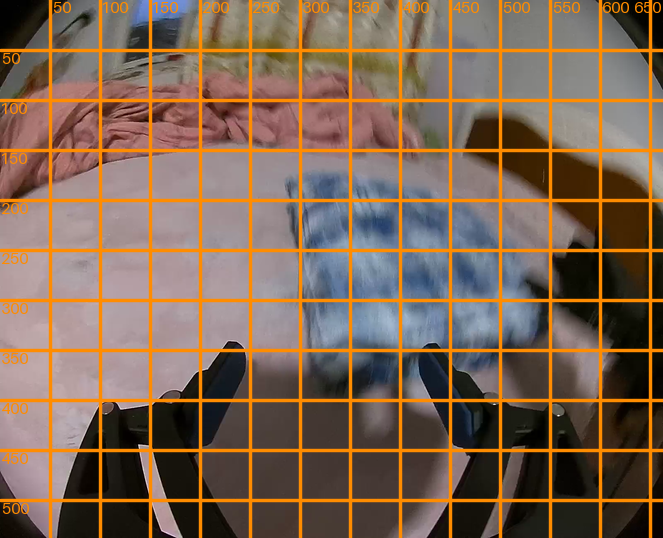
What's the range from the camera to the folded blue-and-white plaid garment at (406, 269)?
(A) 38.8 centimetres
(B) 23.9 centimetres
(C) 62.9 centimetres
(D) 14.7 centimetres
(D) 14.7 centimetres
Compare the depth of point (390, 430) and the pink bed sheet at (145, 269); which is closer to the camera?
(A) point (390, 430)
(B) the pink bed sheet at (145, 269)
(A) point (390, 430)
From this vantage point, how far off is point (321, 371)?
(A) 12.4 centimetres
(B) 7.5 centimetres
(A) 12.4 centimetres
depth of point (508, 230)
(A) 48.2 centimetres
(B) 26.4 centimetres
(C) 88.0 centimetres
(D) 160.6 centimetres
(A) 48.2 centimetres
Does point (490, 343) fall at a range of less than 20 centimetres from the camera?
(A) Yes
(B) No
(A) Yes
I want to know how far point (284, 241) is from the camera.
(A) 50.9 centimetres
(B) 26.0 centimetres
(B) 26.0 centimetres
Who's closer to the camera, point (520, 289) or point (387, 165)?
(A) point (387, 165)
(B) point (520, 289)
(B) point (520, 289)
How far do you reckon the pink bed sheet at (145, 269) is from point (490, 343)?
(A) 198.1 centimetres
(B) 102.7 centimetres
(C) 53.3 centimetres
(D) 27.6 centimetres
(D) 27.6 centimetres
